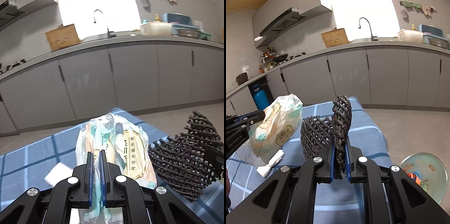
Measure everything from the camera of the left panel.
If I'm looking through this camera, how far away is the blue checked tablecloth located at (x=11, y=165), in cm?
That's 29.1 cm.
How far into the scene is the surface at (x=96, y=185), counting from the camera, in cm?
Close to 9.3 cm.
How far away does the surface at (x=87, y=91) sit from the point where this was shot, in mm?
That's 1139 mm.
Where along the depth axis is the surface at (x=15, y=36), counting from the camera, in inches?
46.6 in or so.
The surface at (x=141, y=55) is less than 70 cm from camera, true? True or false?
false
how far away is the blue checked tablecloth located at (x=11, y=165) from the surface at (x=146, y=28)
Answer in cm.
Estimated: 133.1 cm.
